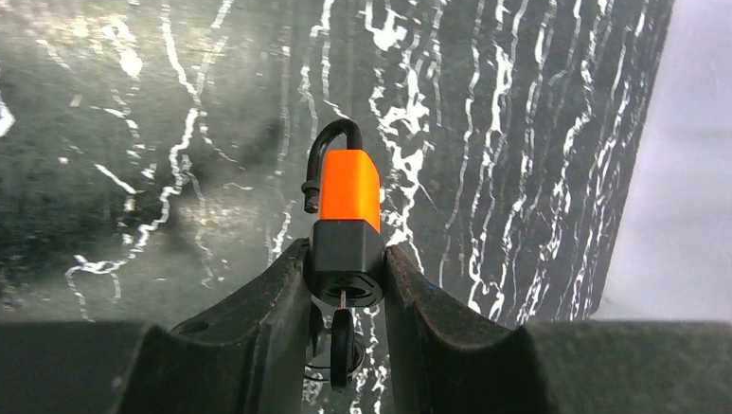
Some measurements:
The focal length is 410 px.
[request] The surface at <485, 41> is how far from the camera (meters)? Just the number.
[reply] 0.295
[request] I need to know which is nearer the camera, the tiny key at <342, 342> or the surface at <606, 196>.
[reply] tiny key at <342, 342>
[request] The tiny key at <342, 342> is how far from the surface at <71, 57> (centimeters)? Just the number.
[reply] 13.5
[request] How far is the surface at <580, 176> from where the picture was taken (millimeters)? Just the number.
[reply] 476
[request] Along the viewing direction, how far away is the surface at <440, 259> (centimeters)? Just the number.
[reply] 32.5
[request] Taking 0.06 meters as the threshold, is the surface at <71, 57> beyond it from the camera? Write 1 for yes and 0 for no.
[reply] 1
